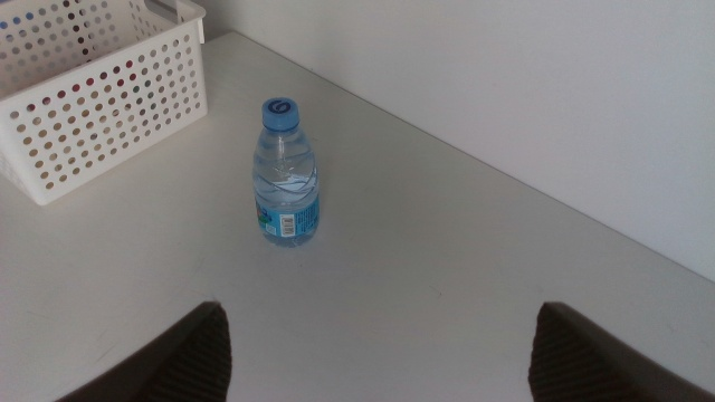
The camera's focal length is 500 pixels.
Where's the bottle located at (284, 158) relative to the claw, left or right? Reply in plain English. In this image, the bottle located at (284, 158) sits on the gripper's left.
Distance the end effector must still advance to draw level with the bottle located at (284, 158)? No need to be exact. Reply in plain English. Counting only the direction the gripper points, the bottle located at (284, 158) is ahead of the jaw tips by 0.34 m.
